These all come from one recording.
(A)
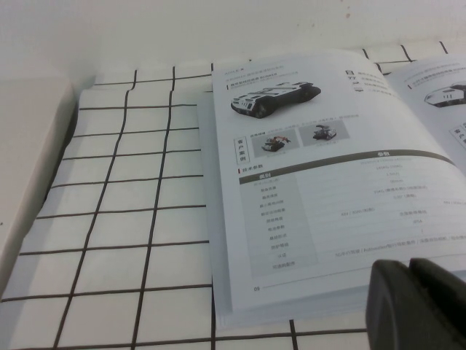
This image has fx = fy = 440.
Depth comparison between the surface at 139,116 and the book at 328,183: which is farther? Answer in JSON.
{"answer": "surface at 139,116"}

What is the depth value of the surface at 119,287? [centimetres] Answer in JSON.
{"answer_cm": 33.0}

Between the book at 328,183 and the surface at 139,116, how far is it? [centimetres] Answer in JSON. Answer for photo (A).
{"answer_cm": 24.9}

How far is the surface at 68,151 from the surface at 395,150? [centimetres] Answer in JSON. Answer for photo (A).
{"answer_cm": 32.4}

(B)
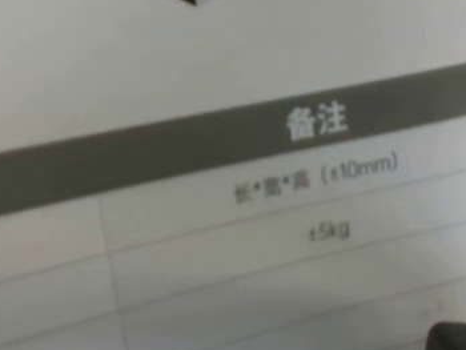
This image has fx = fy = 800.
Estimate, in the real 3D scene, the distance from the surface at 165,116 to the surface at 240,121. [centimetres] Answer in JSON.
{"answer_cm": 1.3}

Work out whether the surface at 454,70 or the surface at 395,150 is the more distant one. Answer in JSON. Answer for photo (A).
{"answer": "surface at 454,70"}

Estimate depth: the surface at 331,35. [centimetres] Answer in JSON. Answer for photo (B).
{"answer_cm": 13.6}

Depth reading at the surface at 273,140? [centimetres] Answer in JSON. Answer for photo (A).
{"answer_cm": 40.7}

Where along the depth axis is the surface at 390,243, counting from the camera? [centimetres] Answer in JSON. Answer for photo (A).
{"answer_cm": 31.0}

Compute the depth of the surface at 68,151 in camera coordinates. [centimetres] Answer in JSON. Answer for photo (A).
{"answer_cm": 46.8}

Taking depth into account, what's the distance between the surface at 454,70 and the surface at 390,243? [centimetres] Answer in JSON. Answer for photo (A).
{"answer_cm": 28.7}

